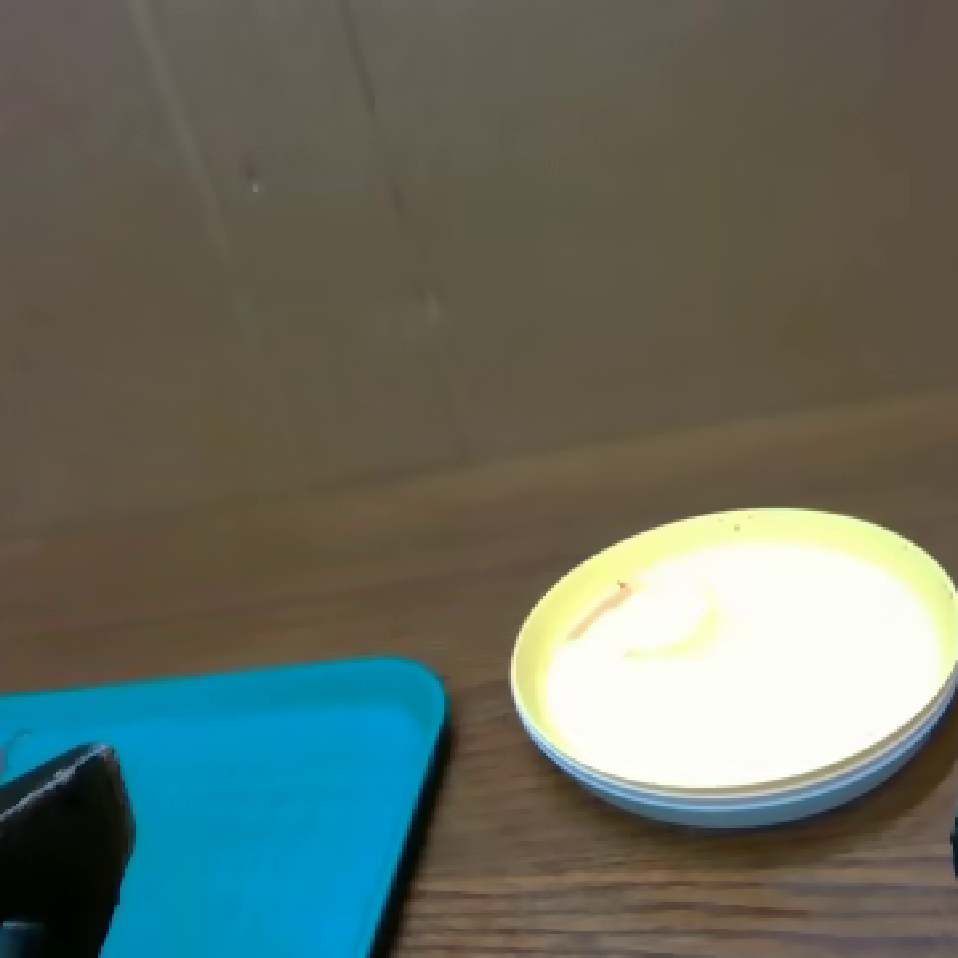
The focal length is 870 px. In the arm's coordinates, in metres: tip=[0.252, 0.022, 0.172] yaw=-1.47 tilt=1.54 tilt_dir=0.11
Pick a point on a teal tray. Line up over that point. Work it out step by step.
Teal tray: pixel (275, 757)
Where the gripper would land: below the picture
Gap right in the picture ≈ -0.166 m
Gap up in the picture ≈ 0.223 m
Picture right, in the arm's axes = (cos(yaw), sin(yaw)) = (cos(-1.47), sin(-1.47)) = (0.101, -0.995)
Picture up, in the arm's axes = (-sin(yaw), cos(yaw)) = (0.995, 0.101)
Move = gap right × picture right + gap up × picture up = -0.166 × (0.101, -0.995) + 0.223 × (0.995, 0.101) = (0.205, 0.188) m
Target = tip + move = (0.252, 0.022) + (0.205, 0.188) = (0.457, 0.210) m
Length of the move = √(0.205² + 0.188²) = 0.278 m
Lined up before the move (within 0.02 m)? 0.278 ≥ 0.02, so no
